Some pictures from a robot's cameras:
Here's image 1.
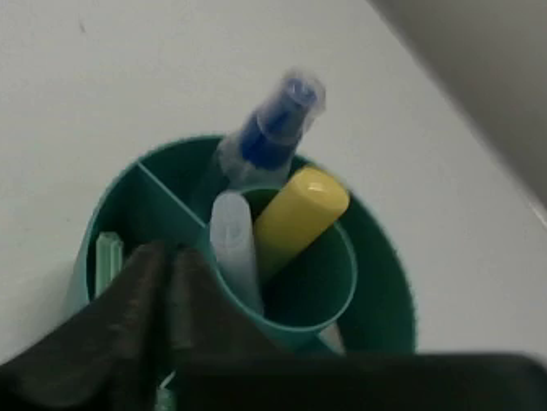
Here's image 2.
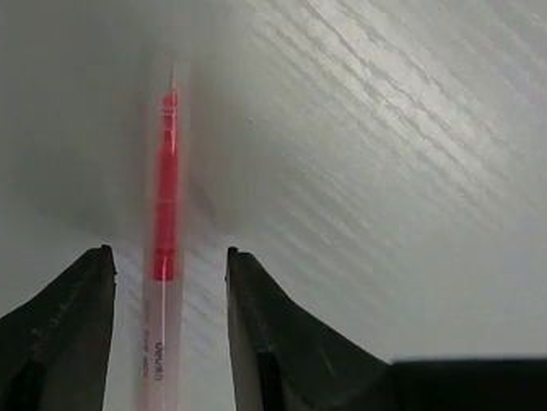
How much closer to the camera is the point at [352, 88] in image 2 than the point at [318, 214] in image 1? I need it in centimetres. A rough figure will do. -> 9 centimetres
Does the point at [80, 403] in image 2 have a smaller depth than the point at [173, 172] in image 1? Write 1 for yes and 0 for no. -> 1
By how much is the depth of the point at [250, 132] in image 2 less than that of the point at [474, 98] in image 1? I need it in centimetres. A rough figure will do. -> 46 centimetres
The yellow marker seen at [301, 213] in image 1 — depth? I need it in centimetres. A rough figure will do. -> about 24 centimetres
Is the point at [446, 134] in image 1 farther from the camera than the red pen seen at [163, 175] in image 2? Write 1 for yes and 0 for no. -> 1
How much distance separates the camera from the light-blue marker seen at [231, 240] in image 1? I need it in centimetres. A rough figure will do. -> about 23 centimetres
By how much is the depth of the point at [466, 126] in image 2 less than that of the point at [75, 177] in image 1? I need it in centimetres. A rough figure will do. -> 21 centimetres
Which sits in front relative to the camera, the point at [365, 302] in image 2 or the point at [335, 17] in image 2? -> the point at [335, 17] in image 2
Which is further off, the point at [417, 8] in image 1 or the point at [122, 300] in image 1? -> the point at [417, 8] in image 1
